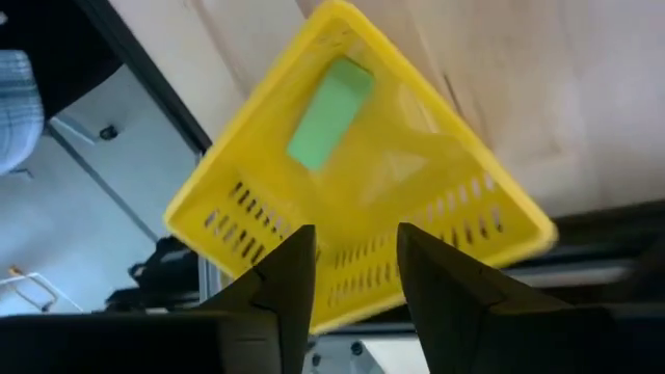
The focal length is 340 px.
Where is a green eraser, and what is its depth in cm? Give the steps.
Pixel: (347, 82)
Edges: (310, 102), (349, 126)
Size in the image = √((349 − 310)² + (126 − 102)²) = 46 px
Actual size ≈ 2.2 cm
Depth = focal length × actual size ÷ size in the image = 340 × 2.2 ÷ 46 = 16.3 cm
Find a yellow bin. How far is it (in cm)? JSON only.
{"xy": [411, 170], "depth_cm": 18.1}
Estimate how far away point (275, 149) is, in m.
0.20
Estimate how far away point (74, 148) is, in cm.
138.3
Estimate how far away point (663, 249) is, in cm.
14.3
